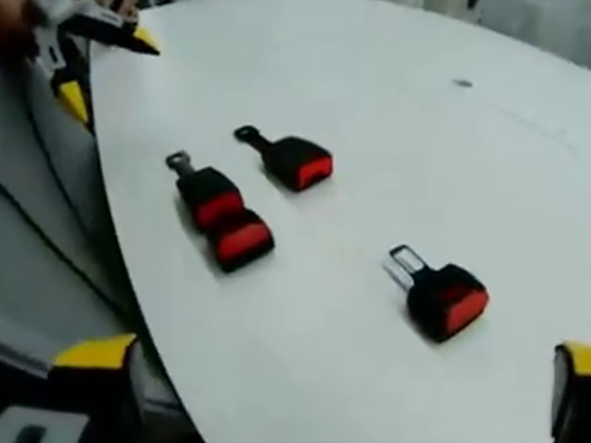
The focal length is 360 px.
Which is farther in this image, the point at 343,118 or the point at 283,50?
the point at 283,50

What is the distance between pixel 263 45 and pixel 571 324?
2.736 ft

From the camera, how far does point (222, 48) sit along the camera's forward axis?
2.611 ft

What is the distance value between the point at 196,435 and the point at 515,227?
1.105 feet

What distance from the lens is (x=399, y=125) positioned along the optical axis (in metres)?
0.475

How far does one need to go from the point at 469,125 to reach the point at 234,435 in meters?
0.492

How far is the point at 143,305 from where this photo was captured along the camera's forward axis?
27.2cm

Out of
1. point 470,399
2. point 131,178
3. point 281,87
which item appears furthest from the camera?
point 281,87

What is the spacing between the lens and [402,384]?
8.55 inches

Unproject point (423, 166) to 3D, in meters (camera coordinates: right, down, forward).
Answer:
(0.149, -0.064, 0.398)

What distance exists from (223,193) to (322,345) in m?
0.157

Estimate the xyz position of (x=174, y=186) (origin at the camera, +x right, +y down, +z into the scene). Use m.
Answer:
(-0.136, -0.037, 0.387)

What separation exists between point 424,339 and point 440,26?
44.31 inches

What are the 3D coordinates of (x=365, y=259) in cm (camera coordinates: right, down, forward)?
(5.9, 3.3, 30.1)

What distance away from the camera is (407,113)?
501 millimetres

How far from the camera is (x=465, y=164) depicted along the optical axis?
1.310 feet

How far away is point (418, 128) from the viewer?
467mm

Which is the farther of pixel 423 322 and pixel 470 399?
pixel 423 322

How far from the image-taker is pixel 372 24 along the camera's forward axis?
972 mm

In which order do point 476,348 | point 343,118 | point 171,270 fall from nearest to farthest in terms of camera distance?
point 476,348, point 171,270, point 343,118

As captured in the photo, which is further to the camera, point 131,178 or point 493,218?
point 131,178

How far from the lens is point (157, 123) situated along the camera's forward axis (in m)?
0.506

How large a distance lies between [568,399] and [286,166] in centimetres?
32.7
